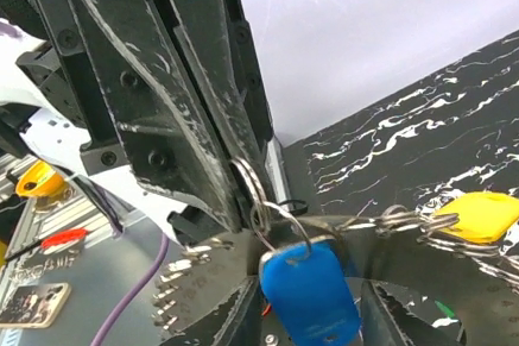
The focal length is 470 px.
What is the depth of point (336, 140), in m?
0.67
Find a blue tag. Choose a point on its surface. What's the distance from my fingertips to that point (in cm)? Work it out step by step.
Where the fingertips would meet: pixel (310, 288), depth ≈ 14.9 cm
Blue tag: pixel (304, 287), depth ≈ 12.7 cm
Ahead = object depth - fingertip depth = 12.7 - 14.9 = -2.2 cm
Right of the fingertips ≈ -0.1 cm
Down from the fingertips ≈ -0.3 cm
Total distance = sqrt(ahead^2 + right^2 + down^2) = sqrt((-2.2)^2 + (-0.1)^2 + (-0.3)^2) = 2.2 cm
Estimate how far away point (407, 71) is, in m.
0.70
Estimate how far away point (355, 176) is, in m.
0.60
